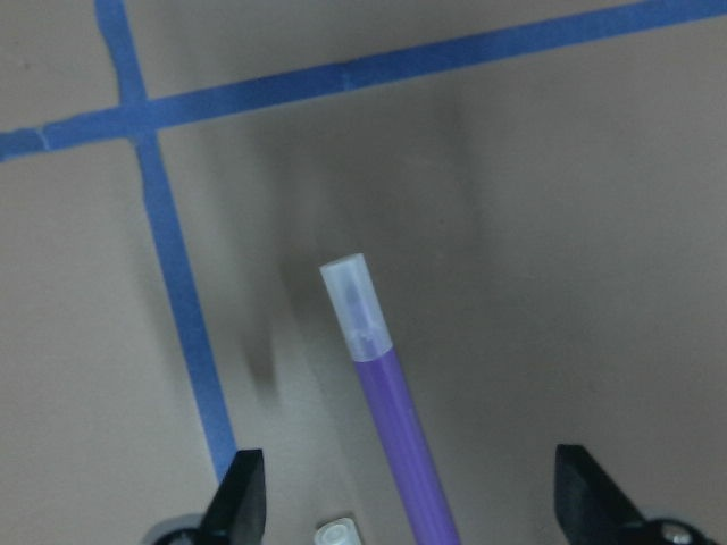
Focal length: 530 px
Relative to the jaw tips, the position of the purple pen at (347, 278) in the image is higher.
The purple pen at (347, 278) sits 6 centimetres from the gripper's fingertips.
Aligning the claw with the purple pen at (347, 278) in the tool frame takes 2 centimetres to the left and 5 centimetres up.
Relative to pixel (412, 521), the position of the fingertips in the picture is higher.
